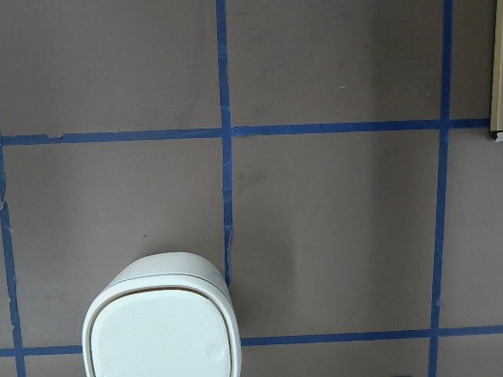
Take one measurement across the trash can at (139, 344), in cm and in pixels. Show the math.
Physical size ≈ 12.8 cm
Edges: (83, 354), (238, 327)
Size in the image = √((238 − 83)² + (354 − 327)²) = 157 px
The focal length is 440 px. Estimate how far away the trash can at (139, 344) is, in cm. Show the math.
Distance from the camera = focal length × physical size / size in the image = 440 × 12.8 / 157 = 35.9 cm
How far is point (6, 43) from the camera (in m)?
0.446
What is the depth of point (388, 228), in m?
0.490
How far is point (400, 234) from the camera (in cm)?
49.2
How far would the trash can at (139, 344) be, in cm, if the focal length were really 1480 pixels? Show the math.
Distance from the camera = focal length × physical size / size in the image = 1480 × 12.8 / 157 = 120.7 cm
